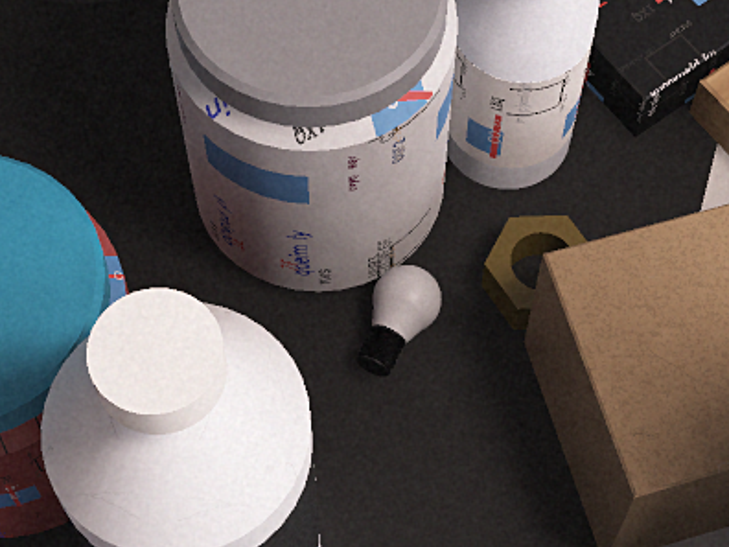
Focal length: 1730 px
Q1. What depth does the camera see pixel column 115, row 157 at? [m]
A1. 0.582

Q2. Which object, the bulb seen at column 398, row 315 or the jar seen at column 313, row 78, has more distance to the camera?
A2. bulb

Q3. how far the bulb seen at column 398, row 315 from the jar seen at column 313, row 78
[m]
A3. 0.107

Q4. Tell me how far into the scene pixel column 494, row 369 sits, measured from the camera. [m]
A4. 0.550

Q5. Depth check: which is nearer the camera, pixel column 216, row 367 or pixel column 258, row 216?
A5. pixel column 216, row 367

Q6. the depth at pixel column 405, row 271? [m]
A6. 0.542

